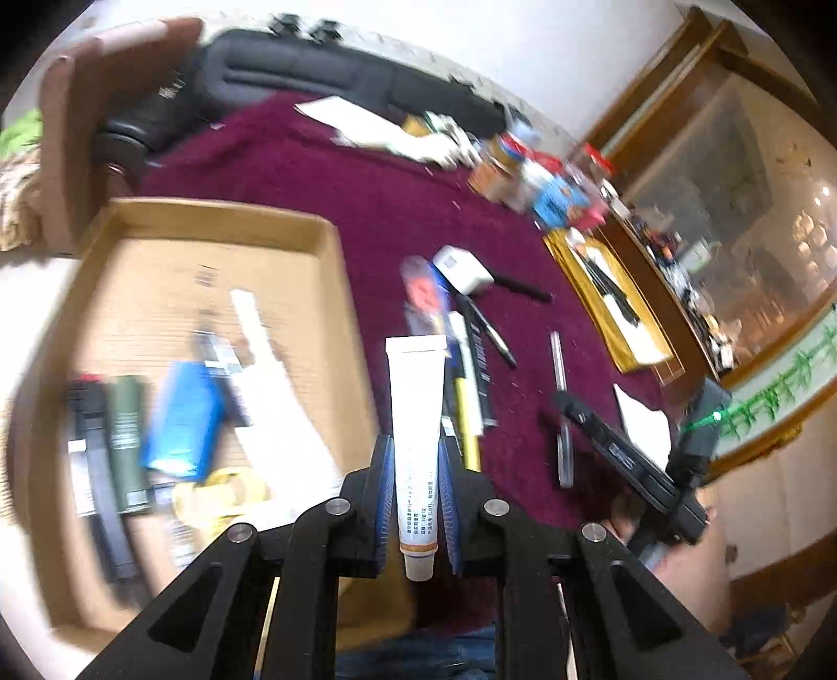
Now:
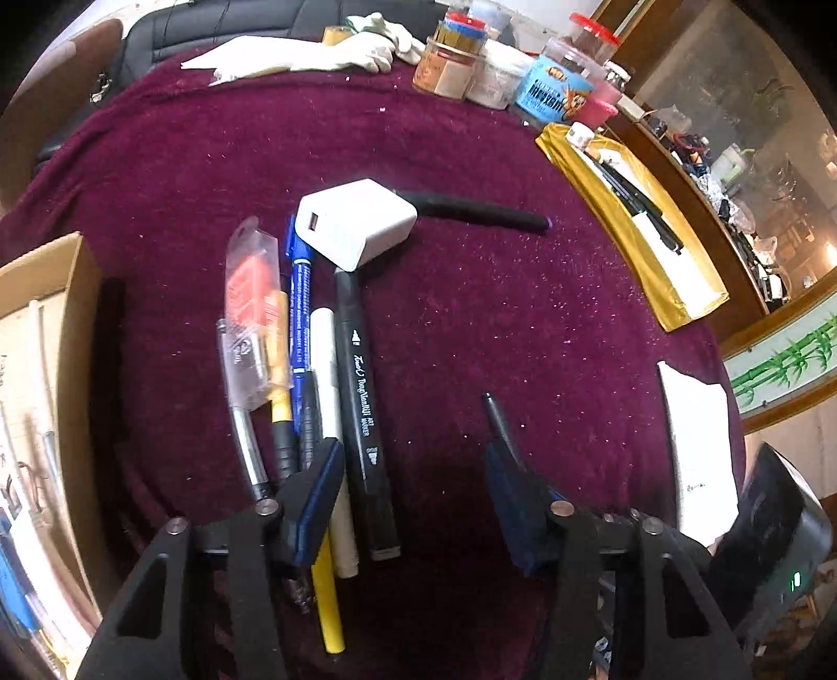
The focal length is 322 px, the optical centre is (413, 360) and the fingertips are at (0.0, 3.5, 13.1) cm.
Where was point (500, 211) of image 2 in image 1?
[526, 286]
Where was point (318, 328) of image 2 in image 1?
[457, 321]
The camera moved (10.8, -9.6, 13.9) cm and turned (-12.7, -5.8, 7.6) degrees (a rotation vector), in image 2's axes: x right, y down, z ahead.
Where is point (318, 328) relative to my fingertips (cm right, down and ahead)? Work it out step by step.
Match in image 1: (457, 321)
Lens distortion: small
With the camera's turn undone = (457, 321) rotated by (12.7, 5.8, -7.6) degrees = (483, 236)
Parallax in x = 483 − 318 = 165 px
Pixels from centre = 483 − 413 = 70 px
Depth = (focal length × move right − pixels from centre × move ahead) / parallax = (322 × 10.8 − 70 × 13.9) / 165 = (3477.6 − 973) / 165 = 2504.6 / 165 = 15.2 cm
Right of the camera = (x − centre x) × depth / focal length = (318 − 413) × 15.2 / 322 = -4.5 cm
Down from the camera = (y − centre y) × depth / focal length = (328 − 360) × 15.2 / 322 = -1.5 cm
Offset = (right, down, depth) − fingertips = (-4.5, -1.5, 15.2) − (0.0, 3.5, 13.1) = (-4.5, -5.0, 2.1) cm
Between the fingers? no
